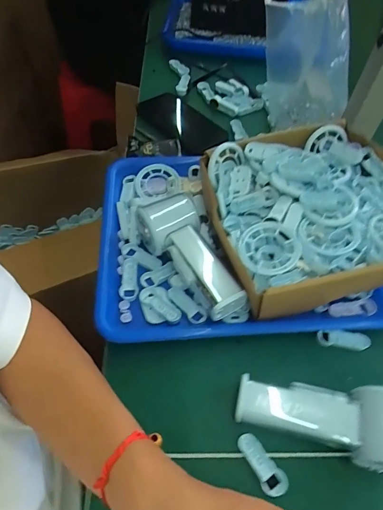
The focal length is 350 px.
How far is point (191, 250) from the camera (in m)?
0.354
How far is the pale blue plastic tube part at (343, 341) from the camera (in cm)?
36.0
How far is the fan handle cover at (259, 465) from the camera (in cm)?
30.0
